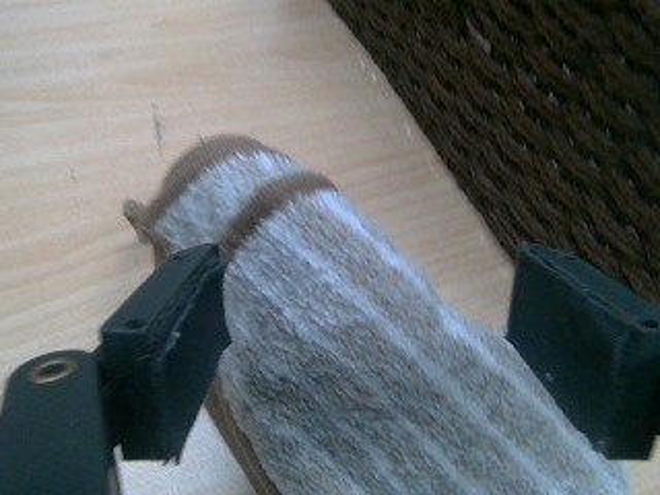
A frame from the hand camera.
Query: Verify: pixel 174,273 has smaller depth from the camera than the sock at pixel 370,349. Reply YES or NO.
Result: YES.
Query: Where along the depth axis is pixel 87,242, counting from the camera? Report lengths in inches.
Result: Roughly 7.6 inches.
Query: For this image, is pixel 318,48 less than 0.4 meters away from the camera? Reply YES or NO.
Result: YES.
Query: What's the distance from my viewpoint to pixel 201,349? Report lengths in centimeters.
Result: Roughly 8.5 centimeters.
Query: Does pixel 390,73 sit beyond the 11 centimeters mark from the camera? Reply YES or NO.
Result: YES.
